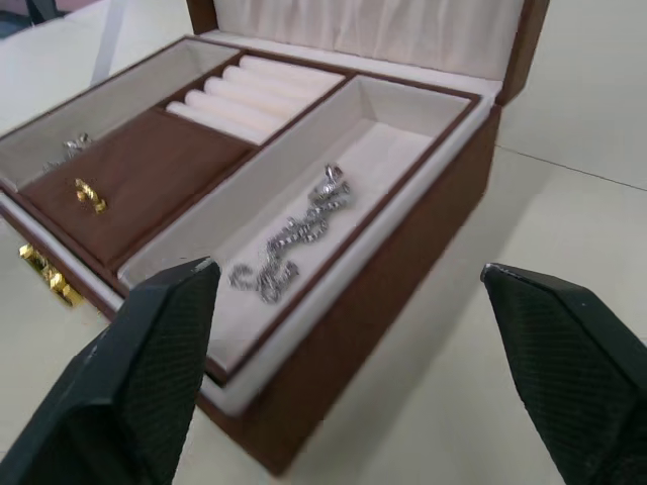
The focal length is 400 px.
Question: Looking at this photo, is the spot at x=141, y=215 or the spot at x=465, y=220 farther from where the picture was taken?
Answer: The more distant is the spot at x=465, y=220.

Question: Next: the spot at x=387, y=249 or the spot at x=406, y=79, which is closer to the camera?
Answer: It looks like the spot at x=387, y=249 is nearer.

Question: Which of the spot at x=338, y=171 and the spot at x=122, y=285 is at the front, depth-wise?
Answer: I'd say the spot at x=122, y=285.

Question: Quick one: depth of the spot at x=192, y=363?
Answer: It's about 8.2 cm away.

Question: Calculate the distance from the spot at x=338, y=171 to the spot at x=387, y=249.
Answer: Roughly 6.1 cm.

